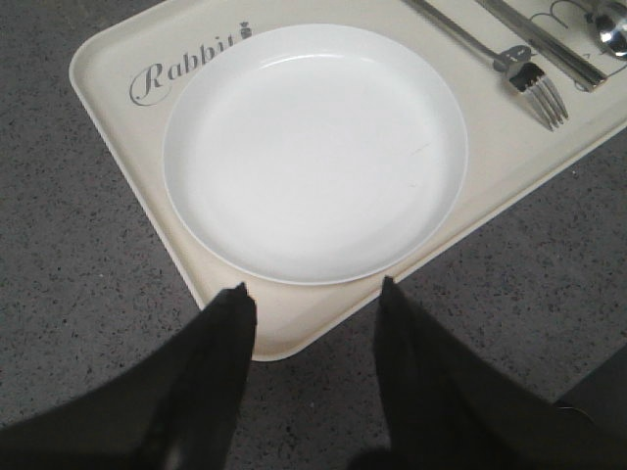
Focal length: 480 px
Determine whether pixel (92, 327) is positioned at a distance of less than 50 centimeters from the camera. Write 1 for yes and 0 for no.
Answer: 1
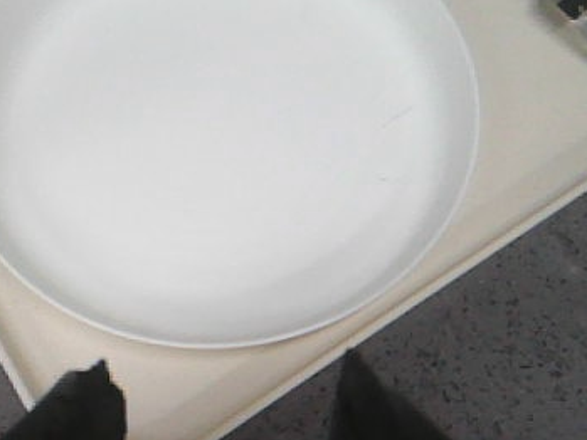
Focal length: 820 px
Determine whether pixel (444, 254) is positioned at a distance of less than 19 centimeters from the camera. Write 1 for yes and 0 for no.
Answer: 0
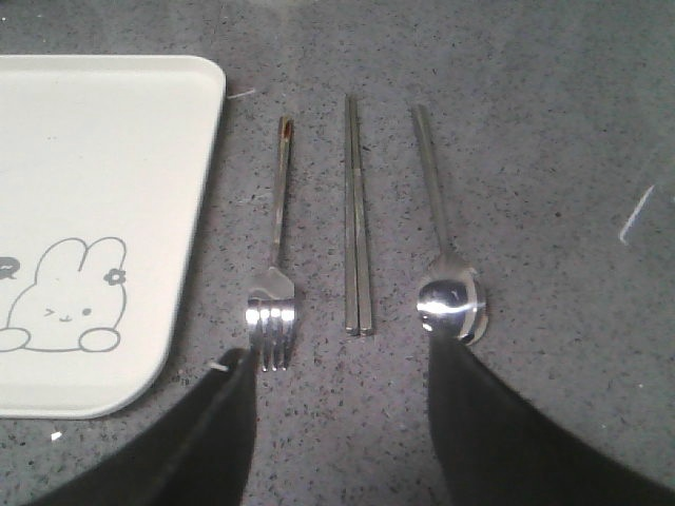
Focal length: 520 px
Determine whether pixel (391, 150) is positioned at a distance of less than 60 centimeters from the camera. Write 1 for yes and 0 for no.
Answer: 1
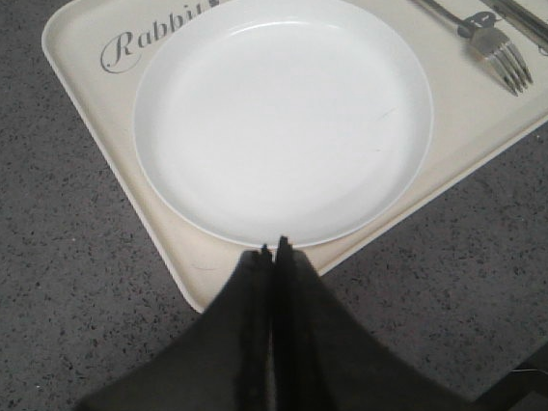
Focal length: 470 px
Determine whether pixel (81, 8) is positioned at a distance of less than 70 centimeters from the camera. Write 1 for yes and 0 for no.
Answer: 1
